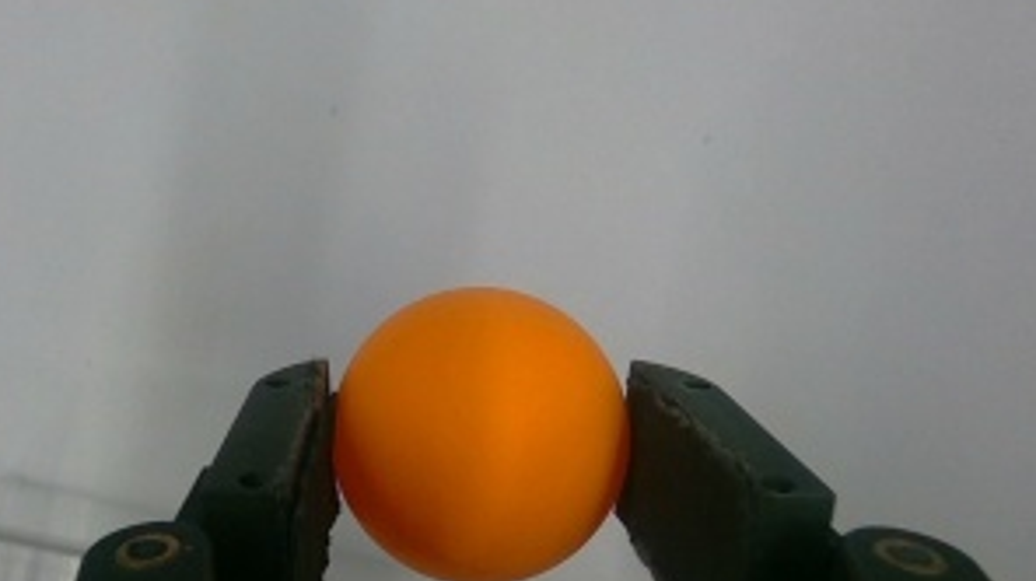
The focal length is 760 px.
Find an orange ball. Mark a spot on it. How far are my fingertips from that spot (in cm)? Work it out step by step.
Where the fingertips would meet: at (477, 425), depth ≈ 11.4 cm
Orange ball: at (481, 421), depth ≈ 8.0 cm
Ahead = object depth − fingertip depth = 8.0 − 11.4 = -3.4 cm
Right of the fingertips ≈ -0.2 cm
Down from the fingertips ≈ -0.3 cm
Straight-line distance = √(ahead² + right² + down²) = √((-3.4)² + (-0.2)² + (-0.3)²) = 3.4 cm
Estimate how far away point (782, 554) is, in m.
0.064
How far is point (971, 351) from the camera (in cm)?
23.2
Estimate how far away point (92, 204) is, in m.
0.286
